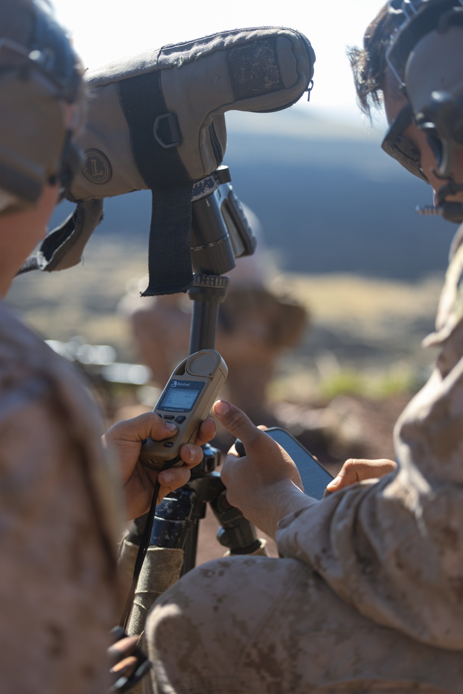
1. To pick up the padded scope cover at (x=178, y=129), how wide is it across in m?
Around 0.18 metres.
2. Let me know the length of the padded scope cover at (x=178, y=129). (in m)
Around 0.38 metres.
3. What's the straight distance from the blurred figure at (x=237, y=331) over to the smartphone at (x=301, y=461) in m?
Around 1.86 metres.
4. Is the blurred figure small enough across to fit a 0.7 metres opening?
Yep.
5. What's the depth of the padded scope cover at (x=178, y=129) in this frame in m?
Around 1.30 metres.
